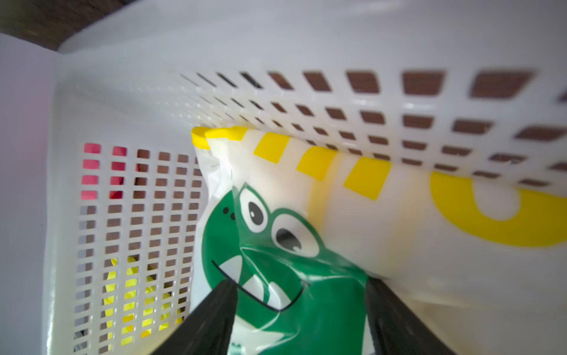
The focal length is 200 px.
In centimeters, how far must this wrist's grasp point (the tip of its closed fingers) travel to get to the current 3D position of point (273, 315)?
2.4

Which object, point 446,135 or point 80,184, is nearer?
point 446,135

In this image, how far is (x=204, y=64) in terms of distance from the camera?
0.065 m

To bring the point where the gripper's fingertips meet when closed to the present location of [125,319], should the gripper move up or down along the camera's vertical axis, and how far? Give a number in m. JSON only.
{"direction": "down", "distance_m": 0.066}

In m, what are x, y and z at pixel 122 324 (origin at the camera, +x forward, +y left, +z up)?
(0.169, 0.141, -0.116)

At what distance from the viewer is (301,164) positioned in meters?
0.088

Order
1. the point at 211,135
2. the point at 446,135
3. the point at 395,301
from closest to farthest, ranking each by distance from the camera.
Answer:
the point at 446,135 < the point at 395,301 < the point at 211,135

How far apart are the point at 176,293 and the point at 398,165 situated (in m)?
0.224

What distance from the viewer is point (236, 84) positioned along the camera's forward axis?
2.68 inches

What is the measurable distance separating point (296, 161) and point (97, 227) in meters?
0.160

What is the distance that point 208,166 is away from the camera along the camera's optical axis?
141mm

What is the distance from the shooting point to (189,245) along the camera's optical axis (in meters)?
0.200

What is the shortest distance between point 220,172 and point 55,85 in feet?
0.321

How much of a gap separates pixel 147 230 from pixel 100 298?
0.055 metres

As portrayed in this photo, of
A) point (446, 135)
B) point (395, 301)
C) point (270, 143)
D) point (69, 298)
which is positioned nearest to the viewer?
point (446, 135)

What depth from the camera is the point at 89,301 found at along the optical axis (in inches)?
5.95

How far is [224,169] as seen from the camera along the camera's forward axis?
127mm

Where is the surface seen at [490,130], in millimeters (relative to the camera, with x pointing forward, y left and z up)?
(46, -47, 10)

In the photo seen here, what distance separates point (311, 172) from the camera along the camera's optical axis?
0.281 ft

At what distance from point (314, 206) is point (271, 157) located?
0.030 metres

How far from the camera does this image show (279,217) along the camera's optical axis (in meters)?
0.093

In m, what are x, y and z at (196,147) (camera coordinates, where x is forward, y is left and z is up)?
(0.137, 0.062, 0.020)

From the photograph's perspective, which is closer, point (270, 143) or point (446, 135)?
point (446, 135)

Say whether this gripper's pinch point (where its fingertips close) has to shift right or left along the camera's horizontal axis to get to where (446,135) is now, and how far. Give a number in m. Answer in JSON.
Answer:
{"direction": "right", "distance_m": 0.041}

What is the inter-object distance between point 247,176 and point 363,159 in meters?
0.056

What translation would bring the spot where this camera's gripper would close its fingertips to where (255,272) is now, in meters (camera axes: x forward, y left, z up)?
(0.019, 0.018, 0.000)

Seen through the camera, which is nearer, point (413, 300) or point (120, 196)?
point (413, 300)
